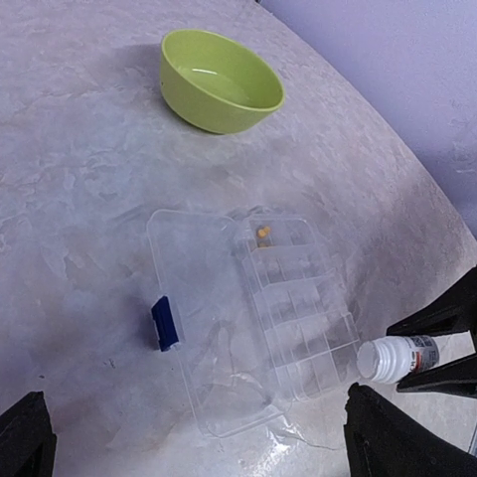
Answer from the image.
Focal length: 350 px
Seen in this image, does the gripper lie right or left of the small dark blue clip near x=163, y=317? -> Right
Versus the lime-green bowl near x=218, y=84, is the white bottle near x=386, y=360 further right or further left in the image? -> Right
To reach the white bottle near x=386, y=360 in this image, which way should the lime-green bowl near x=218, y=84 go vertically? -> Down
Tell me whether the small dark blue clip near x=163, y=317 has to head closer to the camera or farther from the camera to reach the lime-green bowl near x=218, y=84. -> Farther
